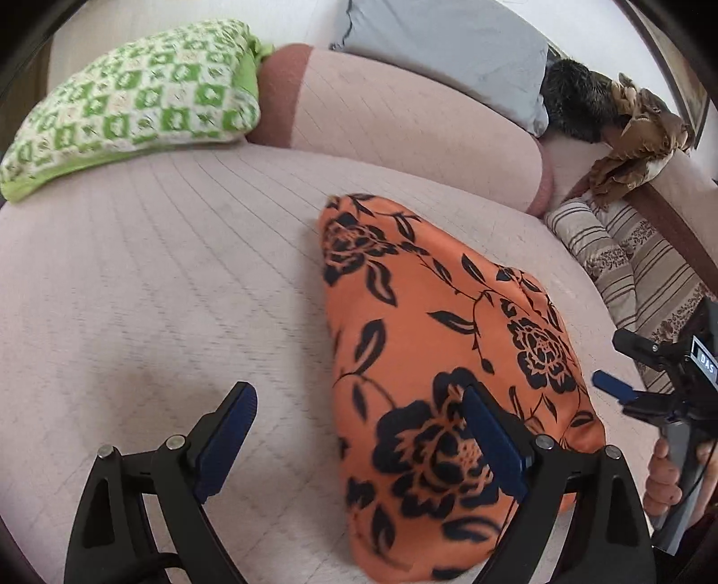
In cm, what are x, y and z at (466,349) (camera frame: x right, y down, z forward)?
(6.3, 2.3, 14.9)

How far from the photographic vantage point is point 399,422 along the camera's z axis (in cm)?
11.6

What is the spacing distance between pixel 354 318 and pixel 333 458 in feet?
0.284

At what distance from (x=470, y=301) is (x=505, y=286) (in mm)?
62

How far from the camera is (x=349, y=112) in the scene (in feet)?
1.354

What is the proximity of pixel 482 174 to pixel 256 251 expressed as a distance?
0.543 metres

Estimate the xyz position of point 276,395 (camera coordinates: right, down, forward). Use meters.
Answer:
(-0.051, 0.055, 0.164)

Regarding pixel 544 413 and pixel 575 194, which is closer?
pixel 544 413

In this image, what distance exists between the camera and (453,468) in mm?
101

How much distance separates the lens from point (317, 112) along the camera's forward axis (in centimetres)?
40.2

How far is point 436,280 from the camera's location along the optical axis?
181mm

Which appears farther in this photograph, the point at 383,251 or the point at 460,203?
the point at 460,203

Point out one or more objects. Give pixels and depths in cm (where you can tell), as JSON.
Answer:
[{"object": "bare quilted bed", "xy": [157, 288], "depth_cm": 17.8}, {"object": "pink bolster", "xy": [404, 117], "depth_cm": 43.5}, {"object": "striped cushion", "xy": [619, 252]}, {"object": "green checked pillow", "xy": [135, 99]}, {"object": "grey pillow", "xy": [449, 50]}, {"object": "orange cloth", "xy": [431, 342], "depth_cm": 14.3}]

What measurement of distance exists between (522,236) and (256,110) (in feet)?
1.760

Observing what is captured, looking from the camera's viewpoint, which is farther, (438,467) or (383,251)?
(383,251)

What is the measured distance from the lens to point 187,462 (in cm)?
6.0

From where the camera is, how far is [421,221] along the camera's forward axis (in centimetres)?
23.0

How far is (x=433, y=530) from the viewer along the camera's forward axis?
0.280ft
